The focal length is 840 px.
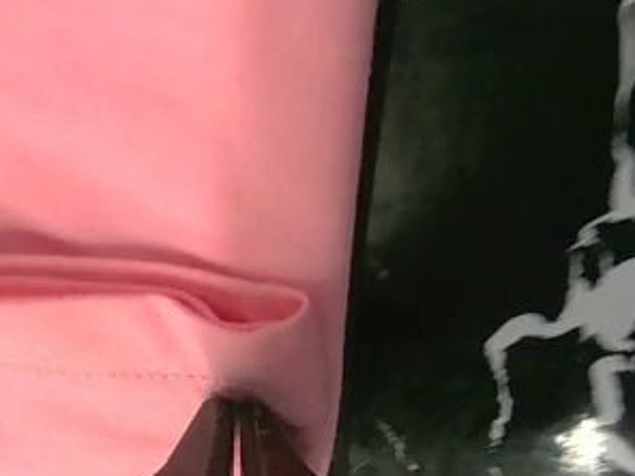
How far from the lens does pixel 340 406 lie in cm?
14.6

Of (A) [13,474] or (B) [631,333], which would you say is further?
(A) [13,474]

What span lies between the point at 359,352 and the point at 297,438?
0.019 metres

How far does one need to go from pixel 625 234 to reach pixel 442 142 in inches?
1.10

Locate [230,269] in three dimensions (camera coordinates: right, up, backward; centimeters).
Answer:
(-1.4, -0.5, -13.6)

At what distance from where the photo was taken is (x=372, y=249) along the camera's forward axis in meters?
0.133

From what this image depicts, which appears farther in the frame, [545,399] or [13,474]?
[13,474]

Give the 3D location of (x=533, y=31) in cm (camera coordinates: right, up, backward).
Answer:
(2.8, 2.7, -11.4)

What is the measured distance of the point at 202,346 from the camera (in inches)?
5.34

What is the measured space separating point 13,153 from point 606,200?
96 millimetres

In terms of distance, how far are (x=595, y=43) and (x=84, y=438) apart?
109 mm

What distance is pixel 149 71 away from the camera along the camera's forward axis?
131mm

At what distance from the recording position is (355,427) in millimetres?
147

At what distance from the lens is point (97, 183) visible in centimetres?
13.9

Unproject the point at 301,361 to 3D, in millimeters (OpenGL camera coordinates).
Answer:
(-3, -20, -136)

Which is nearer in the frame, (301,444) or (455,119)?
(455,119)

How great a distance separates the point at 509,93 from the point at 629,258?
1.12 inches

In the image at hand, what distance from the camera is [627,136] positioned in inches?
4.53

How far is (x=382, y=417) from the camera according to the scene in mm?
143

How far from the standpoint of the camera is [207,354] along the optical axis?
0.448 ft

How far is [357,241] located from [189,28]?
4.1 centimetres
